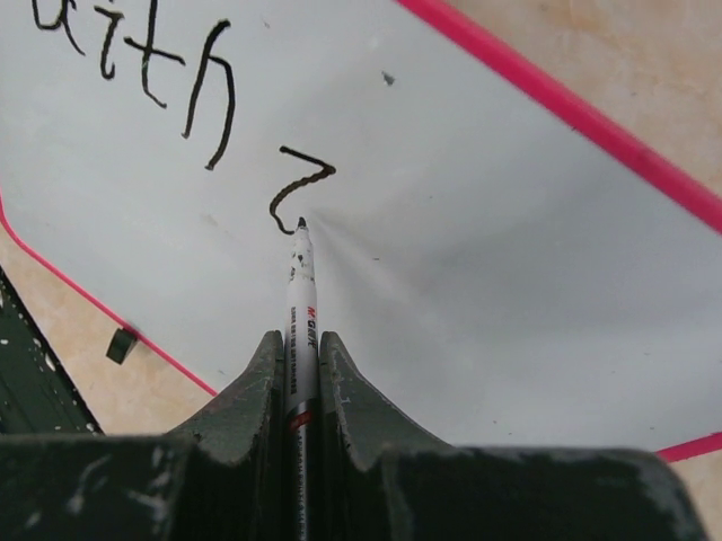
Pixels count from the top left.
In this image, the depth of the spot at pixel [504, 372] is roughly 19.5 cm.
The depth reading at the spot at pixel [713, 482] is 36.3 cm.
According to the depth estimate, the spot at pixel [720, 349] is 15.2 cm from the camera.
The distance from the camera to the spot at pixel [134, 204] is 23.6 cm.
